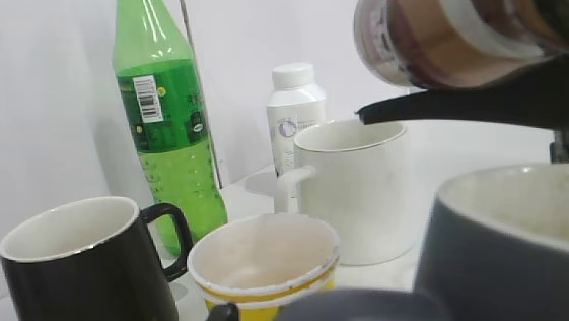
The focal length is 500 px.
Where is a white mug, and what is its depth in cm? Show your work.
Pixel: (351, 175)
Edge pixels: (275, 196), (411, 189)
Span in pixels = sqrt((411 - 275)^2 + (196 - 189)^2) = 136 px
True span: about 9.8 cm
Depth = focal length * true span / span in pixels = 500 * 9.8 / 136 = 36.0 cm
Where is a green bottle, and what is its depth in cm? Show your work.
Pixel: (153, 53)
Edge pixels: (126, 117), (202, 98)
Span in pixels = sqrt((202 - 126)^2 + (117 - 98)^2) = 78 px
True span: about 6.0 cm
Depth = focal length * true span / span in pixels = 500 * 6.0 / 78 = 38.5 cm
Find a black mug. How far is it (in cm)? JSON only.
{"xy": [87, 279], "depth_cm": 26.2}
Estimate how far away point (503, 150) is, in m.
0.507
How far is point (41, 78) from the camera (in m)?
0.411
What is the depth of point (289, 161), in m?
0.482
